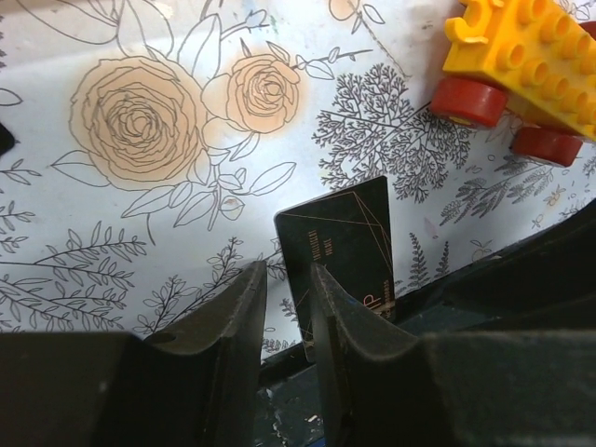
The approach-axis offset between the TCP and the yellow brick toy is 0.04 meters.
In the gripper's forward direction, the gap from the tips to the dark credit card at x=338, y=230 measures 0.02 meters.
Lining my fingers up with the dark credit card at x=338, y=230 takes a sideways move of 0.02 meters right.
